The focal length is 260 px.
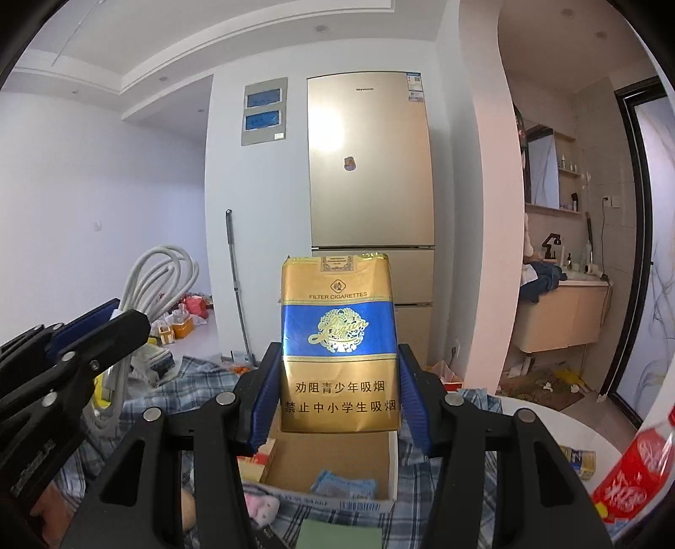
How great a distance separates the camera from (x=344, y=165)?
0.994 meters

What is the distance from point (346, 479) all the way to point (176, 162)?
3552 mm

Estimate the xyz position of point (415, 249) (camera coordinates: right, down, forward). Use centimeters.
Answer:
(32.7, -13.5, 103.0)

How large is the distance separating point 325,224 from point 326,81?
0.677 meters

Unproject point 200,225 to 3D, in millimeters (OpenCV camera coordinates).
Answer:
(-1877, -777, 3171)

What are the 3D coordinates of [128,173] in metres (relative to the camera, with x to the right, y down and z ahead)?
(-2.186, -1.141, 1.883)

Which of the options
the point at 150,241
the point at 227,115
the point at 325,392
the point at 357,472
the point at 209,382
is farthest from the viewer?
the point at 150,241

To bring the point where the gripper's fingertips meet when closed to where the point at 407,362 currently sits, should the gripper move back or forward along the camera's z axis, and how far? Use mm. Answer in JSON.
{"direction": "back", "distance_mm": 31}

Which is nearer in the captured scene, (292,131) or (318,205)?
(318,205)

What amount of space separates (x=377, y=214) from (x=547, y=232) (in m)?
1.300

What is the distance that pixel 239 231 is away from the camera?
5.449 feet

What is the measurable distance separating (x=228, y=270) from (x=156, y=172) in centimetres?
187.1

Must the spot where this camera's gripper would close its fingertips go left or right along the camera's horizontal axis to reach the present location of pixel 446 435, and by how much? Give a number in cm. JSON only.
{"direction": "right", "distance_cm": 3.1}

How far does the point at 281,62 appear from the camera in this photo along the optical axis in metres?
1.334

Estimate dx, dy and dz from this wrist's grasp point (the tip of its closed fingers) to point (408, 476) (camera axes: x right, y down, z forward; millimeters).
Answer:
(100, 236, 151)

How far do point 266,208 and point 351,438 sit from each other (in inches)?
59.48

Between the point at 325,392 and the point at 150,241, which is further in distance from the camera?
the point at 150,241

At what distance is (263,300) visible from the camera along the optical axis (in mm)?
1747

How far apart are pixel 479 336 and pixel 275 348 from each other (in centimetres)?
129.8

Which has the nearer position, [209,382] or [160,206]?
[209,382]

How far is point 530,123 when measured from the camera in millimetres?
1168

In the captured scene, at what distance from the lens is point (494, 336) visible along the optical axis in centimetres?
113.0

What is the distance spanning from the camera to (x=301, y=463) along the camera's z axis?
0.311 meters

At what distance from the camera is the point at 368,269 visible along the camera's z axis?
0.123 metres

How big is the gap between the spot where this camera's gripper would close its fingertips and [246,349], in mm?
1927

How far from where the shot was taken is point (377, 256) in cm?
12.6

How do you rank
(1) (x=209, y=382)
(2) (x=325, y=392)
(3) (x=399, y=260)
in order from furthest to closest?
1. (3) (x=399, y=260)
2. (1) (x=209, y=382)
3. (2) (x=325, y=392)
